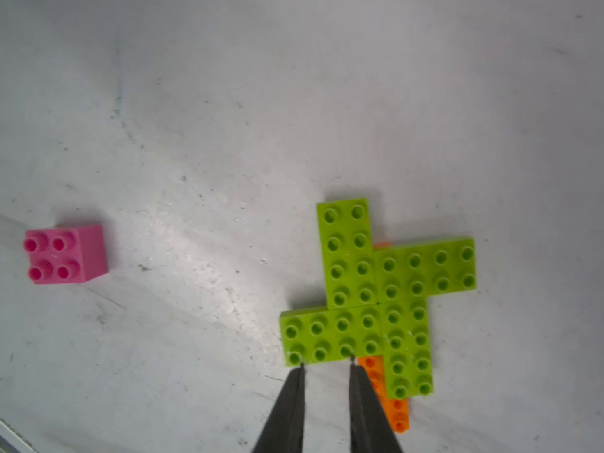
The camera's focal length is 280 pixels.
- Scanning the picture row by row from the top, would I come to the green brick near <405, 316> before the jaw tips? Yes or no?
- Yes.
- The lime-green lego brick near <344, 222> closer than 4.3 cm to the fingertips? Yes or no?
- No.
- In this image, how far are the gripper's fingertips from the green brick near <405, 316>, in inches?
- Approximately 3.6 in.
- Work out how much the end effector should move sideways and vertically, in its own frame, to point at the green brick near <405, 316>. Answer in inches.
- 1.8 in right / 1.5 in down.
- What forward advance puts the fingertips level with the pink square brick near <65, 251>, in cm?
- Approximately 7.9 cm.
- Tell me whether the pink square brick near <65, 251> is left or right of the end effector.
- Left.
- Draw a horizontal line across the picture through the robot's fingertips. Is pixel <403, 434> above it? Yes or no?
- No.
